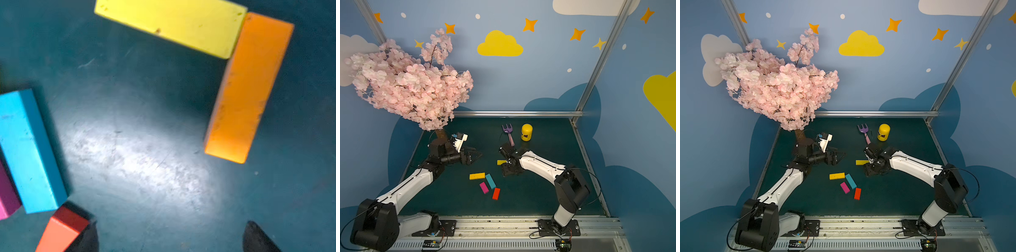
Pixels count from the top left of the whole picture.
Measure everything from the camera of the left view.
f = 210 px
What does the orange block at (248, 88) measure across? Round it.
3 centimetres

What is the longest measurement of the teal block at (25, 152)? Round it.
9 centimetres

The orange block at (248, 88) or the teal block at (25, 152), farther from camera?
the teal block

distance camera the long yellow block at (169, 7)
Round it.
13 centimetres

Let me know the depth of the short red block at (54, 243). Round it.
17 centimetres

